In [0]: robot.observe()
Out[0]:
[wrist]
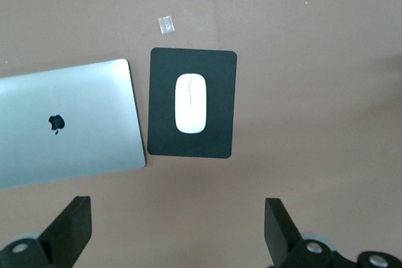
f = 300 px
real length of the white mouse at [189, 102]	4.5 inches
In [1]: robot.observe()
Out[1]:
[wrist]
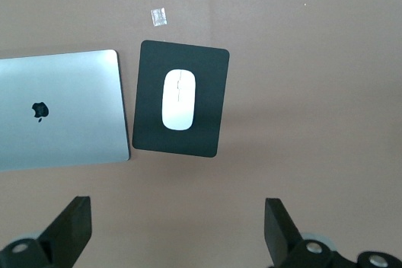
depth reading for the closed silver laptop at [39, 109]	21.5 inches
